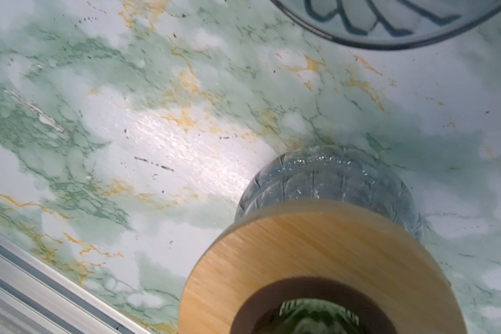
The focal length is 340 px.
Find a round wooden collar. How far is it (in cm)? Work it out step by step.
Location: (295, 247)
Edges: (190, 274), (462, 319)
Span in the image = √((462 - 190)² + (319 - 274)²) = 276 px
Actual span ≈ 8.7 cm
Depth = focal length · actual span / span in the image = 340 · 8.7 / 276 = 10.7 cm
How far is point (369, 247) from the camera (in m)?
0.103
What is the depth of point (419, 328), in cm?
10.8
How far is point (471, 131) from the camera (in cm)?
18.9
